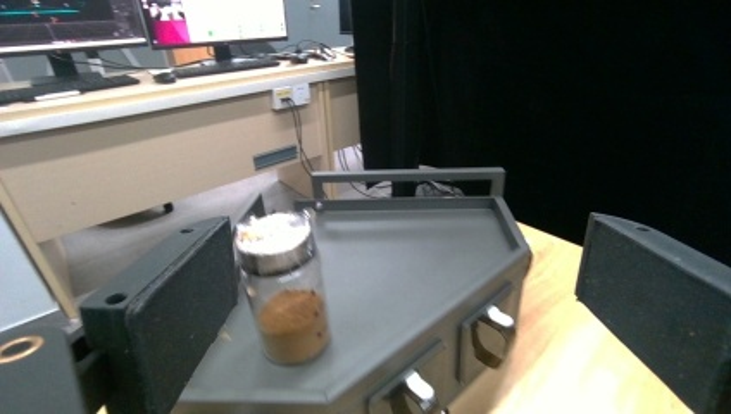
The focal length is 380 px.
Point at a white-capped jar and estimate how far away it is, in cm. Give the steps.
Pixel: (274, 240)
Edges: (249, 295), (321, 281)
Apparent size = sqrt((321 - 249)^2 + (295 - 281)^2) = 73 px
Physical size ≈ 5.3 cm
Distance = focal length * physical size / apparent size = 380 * 5.3 / 73 = 27.6 cm
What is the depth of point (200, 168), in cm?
158.3
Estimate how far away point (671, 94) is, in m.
0.953
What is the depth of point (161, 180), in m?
1.491
